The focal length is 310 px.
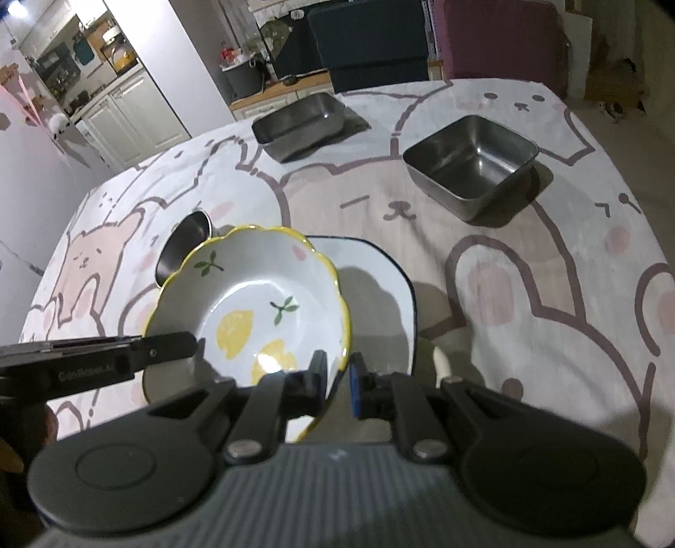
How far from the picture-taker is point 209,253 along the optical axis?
19.3cm

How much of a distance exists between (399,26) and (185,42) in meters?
1.544

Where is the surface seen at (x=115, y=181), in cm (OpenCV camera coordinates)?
(-59.6, -28.2, 65.1)

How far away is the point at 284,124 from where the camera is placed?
45.9cm

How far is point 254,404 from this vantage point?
73 millimetres

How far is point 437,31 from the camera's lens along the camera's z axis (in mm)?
1225

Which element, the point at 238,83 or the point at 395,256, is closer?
the point at 395,256

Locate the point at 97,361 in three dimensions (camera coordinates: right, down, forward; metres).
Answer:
(-0.118, 0.037, 0.117)

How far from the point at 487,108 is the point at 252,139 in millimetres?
394

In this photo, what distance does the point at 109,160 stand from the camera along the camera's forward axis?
2.258 meters

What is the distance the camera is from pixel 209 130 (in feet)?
6.824

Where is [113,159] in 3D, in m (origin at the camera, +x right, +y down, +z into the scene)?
(-2.157, -1.220, 2.259)

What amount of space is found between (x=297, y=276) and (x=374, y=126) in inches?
13.22

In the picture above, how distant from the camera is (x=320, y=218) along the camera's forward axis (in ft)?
1.150

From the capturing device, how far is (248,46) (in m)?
1.725

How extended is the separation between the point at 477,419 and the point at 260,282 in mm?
163

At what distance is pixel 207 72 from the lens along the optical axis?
1.632 meters

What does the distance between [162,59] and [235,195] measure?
206.8 cm

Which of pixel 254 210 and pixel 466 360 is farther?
pixel 254 210

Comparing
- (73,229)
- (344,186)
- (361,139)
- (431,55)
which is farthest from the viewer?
(431,55)

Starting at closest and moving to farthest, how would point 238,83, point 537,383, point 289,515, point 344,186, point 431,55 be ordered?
point 289,515
point 537,383
point 344,186
point 431,55
point 238,83

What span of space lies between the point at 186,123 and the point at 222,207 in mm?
2208

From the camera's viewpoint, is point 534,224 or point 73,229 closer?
point 534,224
